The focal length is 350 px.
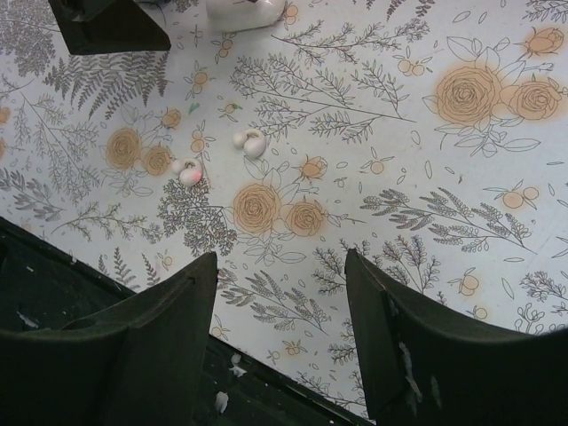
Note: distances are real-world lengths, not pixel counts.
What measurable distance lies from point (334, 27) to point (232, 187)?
0.150 meters

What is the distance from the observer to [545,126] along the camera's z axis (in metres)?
0.222

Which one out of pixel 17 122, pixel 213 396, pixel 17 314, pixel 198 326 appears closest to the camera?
pixel 198 326

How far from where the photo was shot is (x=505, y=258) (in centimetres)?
22.2

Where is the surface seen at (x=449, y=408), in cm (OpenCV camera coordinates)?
(3.0, 3.4, 6.2)

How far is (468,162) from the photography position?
0.767ft

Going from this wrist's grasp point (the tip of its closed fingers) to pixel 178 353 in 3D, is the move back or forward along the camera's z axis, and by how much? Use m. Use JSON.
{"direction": "back", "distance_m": 0.053}

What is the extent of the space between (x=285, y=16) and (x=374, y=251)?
8.00 inches

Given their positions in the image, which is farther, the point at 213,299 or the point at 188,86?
the point at 188,86

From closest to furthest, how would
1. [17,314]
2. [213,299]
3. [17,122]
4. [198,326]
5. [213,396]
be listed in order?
[198,326] → [213,299] → [213,396] → [17,314] → [17,122]

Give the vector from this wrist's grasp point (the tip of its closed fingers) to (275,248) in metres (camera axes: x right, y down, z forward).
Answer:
(-0.005, 0.006, 0.120)

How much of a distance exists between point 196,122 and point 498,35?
0.235 meters

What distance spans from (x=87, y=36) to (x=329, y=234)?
0.715 feet

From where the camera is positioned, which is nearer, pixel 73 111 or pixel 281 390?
pixel 281 390

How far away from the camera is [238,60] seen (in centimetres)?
29.5

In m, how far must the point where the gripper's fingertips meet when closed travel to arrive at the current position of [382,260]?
0.119

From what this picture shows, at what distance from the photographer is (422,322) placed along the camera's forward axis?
7.5cm

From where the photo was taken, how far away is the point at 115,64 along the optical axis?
0.336 metres

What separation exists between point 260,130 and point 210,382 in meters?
0.207

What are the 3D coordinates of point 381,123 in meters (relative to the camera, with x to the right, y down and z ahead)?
(0.071, -0.068, 0.254)

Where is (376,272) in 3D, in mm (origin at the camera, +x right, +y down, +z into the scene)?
(31, 19, 118)

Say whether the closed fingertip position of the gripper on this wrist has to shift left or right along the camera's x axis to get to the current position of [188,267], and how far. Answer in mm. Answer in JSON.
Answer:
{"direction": "left", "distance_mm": 33}

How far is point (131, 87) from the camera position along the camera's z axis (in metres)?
0.327

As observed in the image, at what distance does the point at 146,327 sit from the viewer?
0.075 m

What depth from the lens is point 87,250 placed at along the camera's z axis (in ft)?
1.069

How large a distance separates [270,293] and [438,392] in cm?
21.2

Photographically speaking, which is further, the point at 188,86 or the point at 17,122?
the point at 17,122
